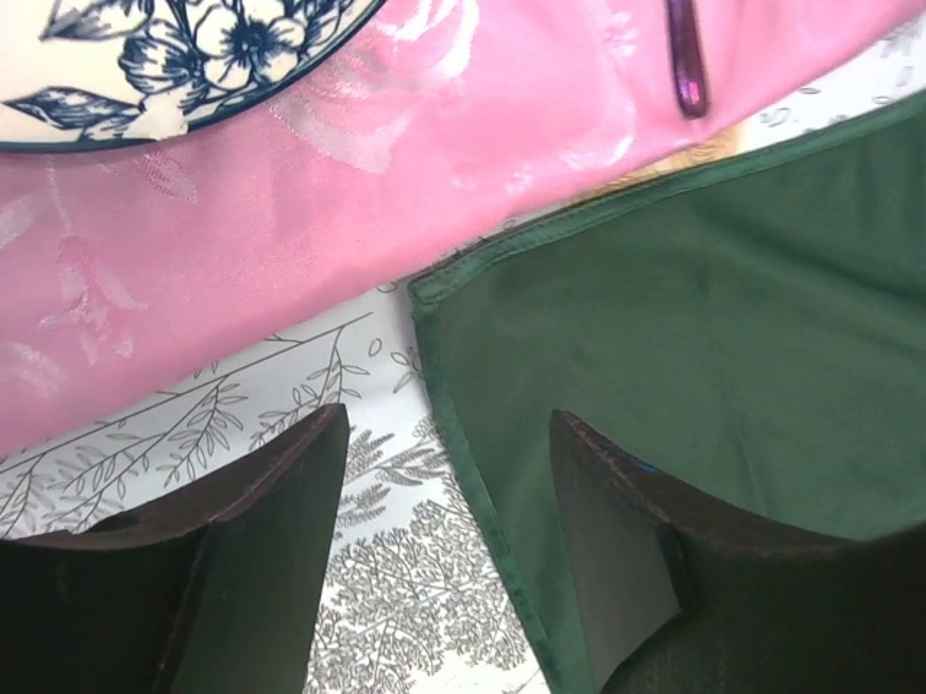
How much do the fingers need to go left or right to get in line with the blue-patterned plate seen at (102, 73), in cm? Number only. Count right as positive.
-8.1
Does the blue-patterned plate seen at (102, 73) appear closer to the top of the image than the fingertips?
Yes
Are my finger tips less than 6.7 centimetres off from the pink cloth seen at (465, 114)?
No
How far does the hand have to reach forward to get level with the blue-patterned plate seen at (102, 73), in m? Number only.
0.052
